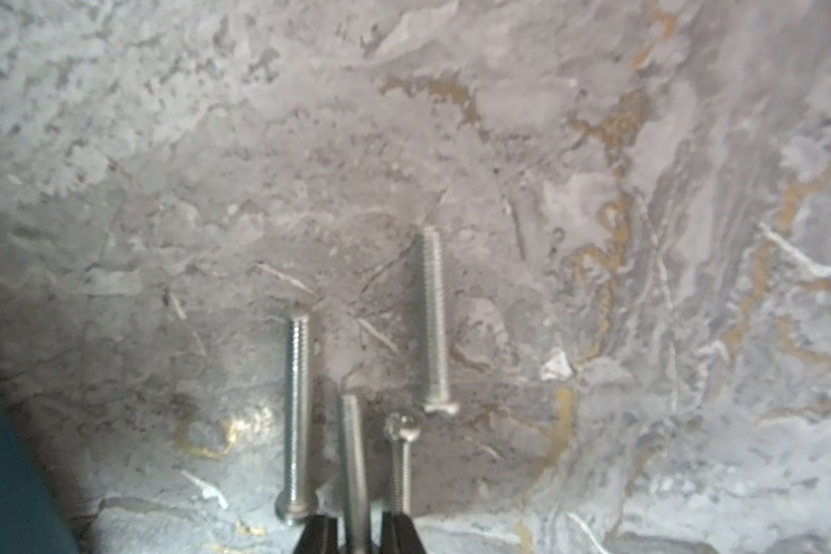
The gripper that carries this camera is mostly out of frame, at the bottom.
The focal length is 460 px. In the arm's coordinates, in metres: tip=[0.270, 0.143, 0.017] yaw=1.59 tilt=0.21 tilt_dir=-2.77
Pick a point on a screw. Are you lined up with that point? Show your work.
Screw: pixel (296, 502)
Going straight down, the gripper lands at: (367, 534)
Offset right in the image ≈ -0.015 m
Offset up in the image ≈ 0.005 m
Image right, in the arm's axes = (cos(yaw), sin(yaw)) = (cos(1.59), sin(1.59)) = (-0.019, 1.000)
Image up, in the arm's axes = (-sin(yaw), cos(yaw)) = (-1.000, -0.019)
Move = offset right * image right + offset up * image up = -0.015 * (-0.019, 1.000) + 0.005 * (-1.000, -0.019) = (-0.005, -0.015) m
Target = tip + move = (0.270, 0.143) + (-0.005, -0.015) = (0.265, 0.128) m
Distance to move = sqrt((-0.005)^2 + (-0.015)^2) = 0.016 m
Lined up (within 0.02 m)? 0.016 < 0.02, so yes
